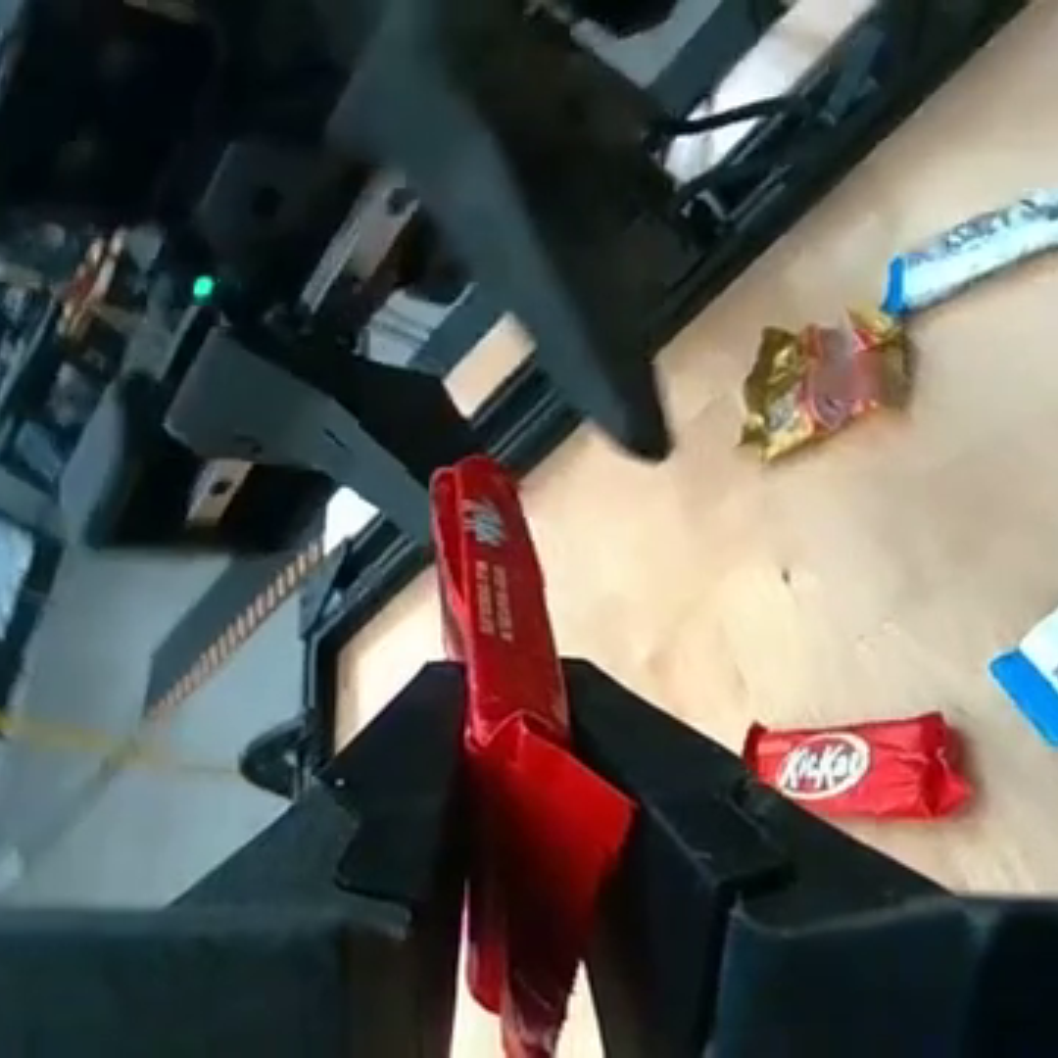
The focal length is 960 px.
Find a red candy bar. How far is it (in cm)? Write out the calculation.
Pixel: (862, 768)
Endpoints: (854, 726), (860, 814)
Span in the image = sqrt((860 - 854)^2 + (814 - 726)^2) = 88 px
True span: about 2.9 cm
Distance from the camera = focal length * true span / span in the image = 960 * 2.9 / 88 = 31.6 cm
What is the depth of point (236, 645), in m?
3.369
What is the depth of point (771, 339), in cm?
44.4
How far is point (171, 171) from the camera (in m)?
0.186
